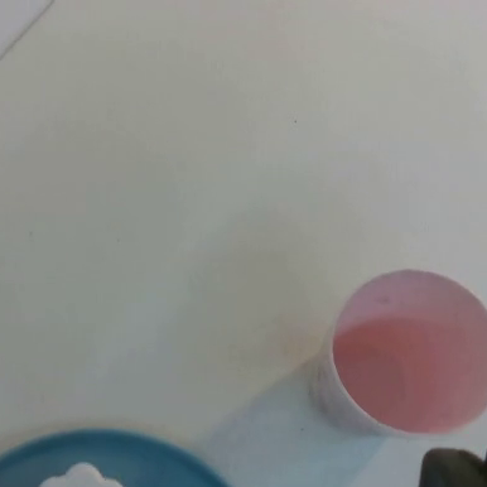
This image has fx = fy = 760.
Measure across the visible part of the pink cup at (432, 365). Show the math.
True size ≈ 7.7 cm
Endpoints: (350, 297), (485, 409)
Size in pixels = sqrt((485 - 350)^2 + (409 - 297)^2) = 175 px
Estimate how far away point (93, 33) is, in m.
0.49
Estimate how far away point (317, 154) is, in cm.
46.7
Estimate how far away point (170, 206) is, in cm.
45.6
